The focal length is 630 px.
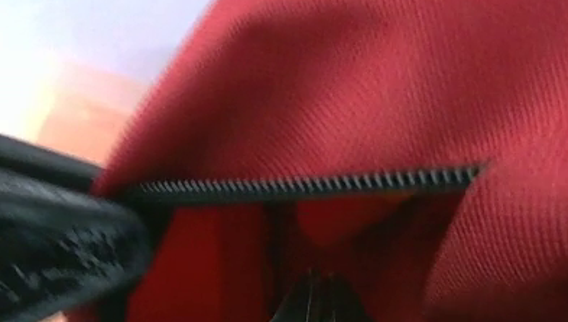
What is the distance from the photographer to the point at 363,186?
0.092 meters

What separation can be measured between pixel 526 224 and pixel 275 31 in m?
0.050

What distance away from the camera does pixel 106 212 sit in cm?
11.1

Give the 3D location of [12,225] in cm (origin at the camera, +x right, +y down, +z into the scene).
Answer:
(-4.3, 1.0, 10.3)

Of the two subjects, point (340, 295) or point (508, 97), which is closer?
point (508, 97)

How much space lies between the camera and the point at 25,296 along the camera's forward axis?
11.1 cm

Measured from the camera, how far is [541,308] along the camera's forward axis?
0.275ft

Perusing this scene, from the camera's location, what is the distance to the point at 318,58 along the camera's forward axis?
0.328ft

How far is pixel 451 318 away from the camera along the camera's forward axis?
9.9cm

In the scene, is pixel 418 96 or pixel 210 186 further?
pixel 210 186

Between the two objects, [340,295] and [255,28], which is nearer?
[255,28]

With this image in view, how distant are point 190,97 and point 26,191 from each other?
0.097ft

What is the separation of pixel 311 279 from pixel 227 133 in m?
0.041

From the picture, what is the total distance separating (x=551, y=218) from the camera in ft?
0.235

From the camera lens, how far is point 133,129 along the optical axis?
0.369ft

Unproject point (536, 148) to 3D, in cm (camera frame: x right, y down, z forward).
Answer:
(3.2, -0.2, 7.7)

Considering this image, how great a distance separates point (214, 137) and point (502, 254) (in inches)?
2.06

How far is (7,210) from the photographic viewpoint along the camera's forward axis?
100 mm

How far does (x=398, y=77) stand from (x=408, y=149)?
0.011 m

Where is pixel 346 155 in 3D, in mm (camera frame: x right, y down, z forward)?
(10, -1, 95)
